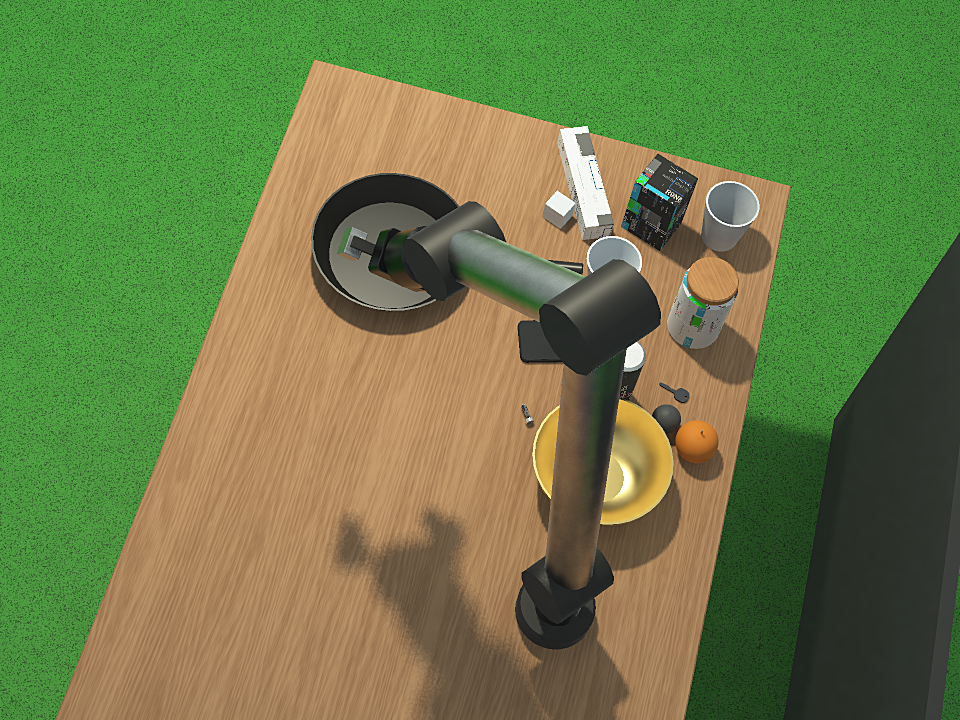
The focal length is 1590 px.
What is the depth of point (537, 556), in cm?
220.2
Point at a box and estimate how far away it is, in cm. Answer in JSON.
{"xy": [659, 201], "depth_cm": 235.2}
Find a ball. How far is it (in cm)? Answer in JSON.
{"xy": [667, 418], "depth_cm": 227.2}
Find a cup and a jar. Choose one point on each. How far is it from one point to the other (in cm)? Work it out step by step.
Cup: at (728, 214), depth ≈ 246.5 cm
Jar: at (703, 302), depth ≈ 225.7 cm
Offset in the image plane ≈ 15.9 cm
Depth offset = 246.5 - 225.7 = 20.8 cm
Distance = sqrt(offset in the image plane^2 + depth offset^2) = sqrt(15.9^2 + 20.8^2) = 26.2 cm
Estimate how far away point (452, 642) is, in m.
2.13
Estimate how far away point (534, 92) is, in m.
3.46
